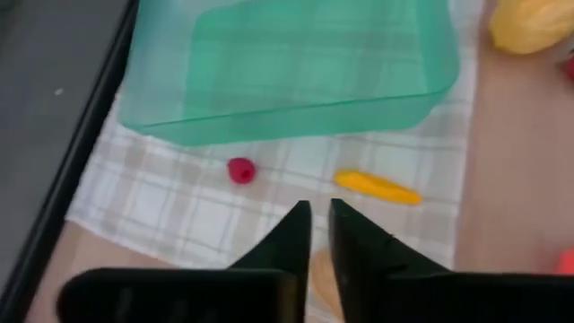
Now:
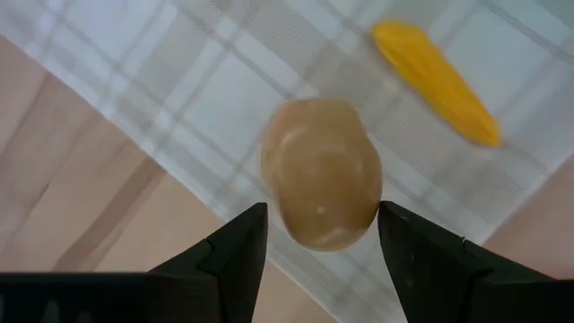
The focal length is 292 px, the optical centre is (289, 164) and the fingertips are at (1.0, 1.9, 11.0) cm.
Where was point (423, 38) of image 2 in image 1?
[357, 173]
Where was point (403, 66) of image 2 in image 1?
[356, 188]
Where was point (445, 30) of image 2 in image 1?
[365, 164]
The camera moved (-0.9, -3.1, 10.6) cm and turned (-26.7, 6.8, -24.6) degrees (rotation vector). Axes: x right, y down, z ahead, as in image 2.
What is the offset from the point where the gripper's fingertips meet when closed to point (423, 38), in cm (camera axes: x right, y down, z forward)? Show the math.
Same point in image 1: (357, 173)
Lens distortion: small
Corrected for the turn = (357, 173) rotated by (26.7, -6.8, 24.6) degrees = (345, 57)
Disparity in x = 345 − 423 = -78 px
Pixels from centre = 345 − 289 = 56 px
Depth = (focal length × move right − pixels from centre × move ahead) / disparity = (292 × (-0.9) − 56 × 10.6) / (-78) = (-262.8 − 593.6) / (-78) = -856.4 / (-78) = 11.0 cm
Right of the camera = (x − centre x) × depth / focal length = (423 − 289) × 11.0 / 292 = 5.0 cm
Down from the camera = (y − centre y) × depth / focal length = (38 − 164) × 11.0 / 292 = -4.7 cm
From the fingertips = (right, down, depth) − fingertips = (5.0, -4.7, 11.0) − (1.0, 1.9, 11.0) = (4.0, -6.6, 0.0) cm
Is that point where the fingertips would close? no
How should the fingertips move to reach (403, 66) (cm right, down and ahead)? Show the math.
Same point in image 1: (356, 188)
Lens distortion: small
Corrected for the turn = (356, 188) rotated by (26.7, -6.8, 24.6) degrees = (337, 72)
Disparity in x = 337 − 403 = -66 px
Pixels from centre = 337 − 289 = 48 px
Depth = (focal length × move right − pixels from centre × move ahead) / disparity = (292 × (-0.9) − 48 × 10.6) / (-66) = (-262.8 − 508.8) / (-66) = -771.6 / (-66) = 11.7 cm
Right of the camera = (x − centre x) × depth / focal length = (403 − 289) × 11.7 / 292 = 4.6 cm
Down from the camera = (y − centre y) × depth / focal length = (66 − 164) × 11.7 / 292 = -3.9 cm
From the fingertips = (right, down, depth) − fingertips = (4.6, -3.9, 11.7) − (1.0, 1.9, 11.0) = (3.6, -5.8, 0.7) cm
Is that point where the fingertips would close? no
